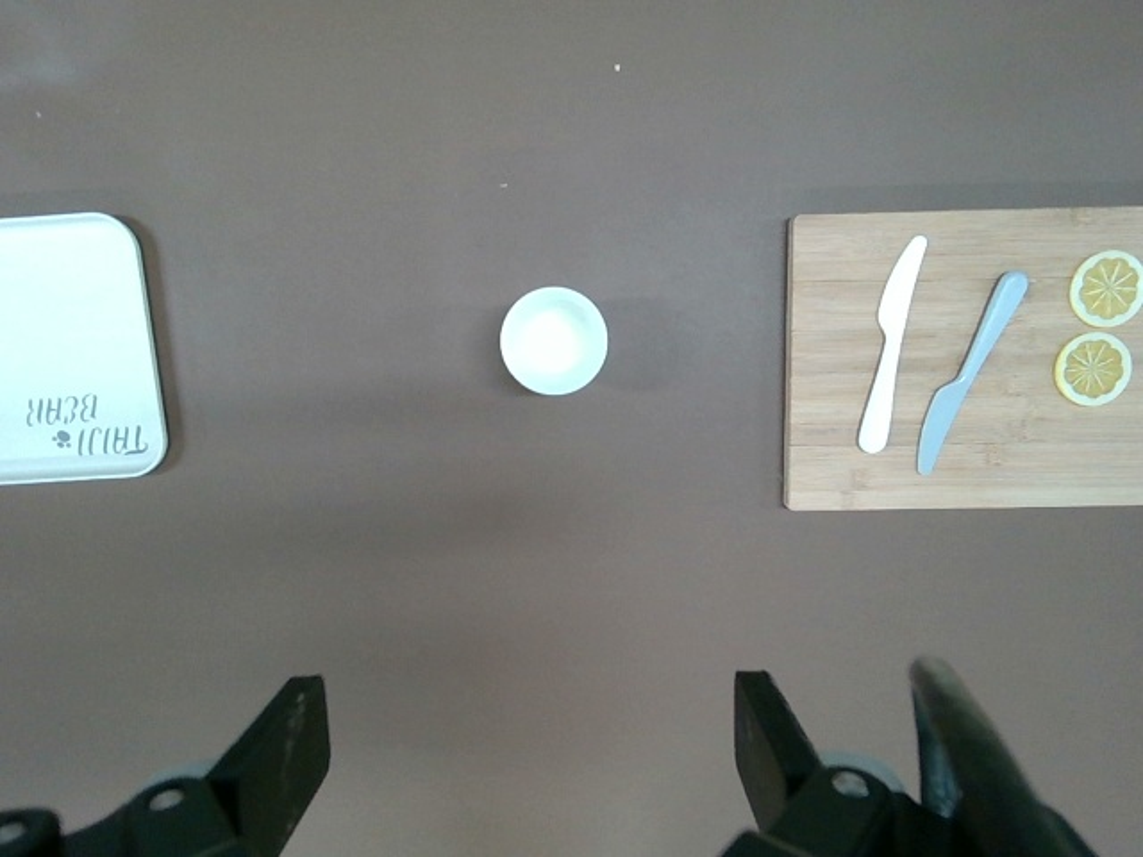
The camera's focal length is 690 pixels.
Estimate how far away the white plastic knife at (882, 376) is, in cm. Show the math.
Real size: about 16.8 cm
Edges: (867, 452), (909, 242)
Size in pixels = sqrt((909 - 867)^2 + (452 - 242)^2) = 214 px
Distance = focal length * real size / size in pixels = 690 * 16.8 / 214 = 54.2 cm
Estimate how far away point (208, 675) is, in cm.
61.8
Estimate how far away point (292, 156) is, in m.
0.555
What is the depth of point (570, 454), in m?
0.581
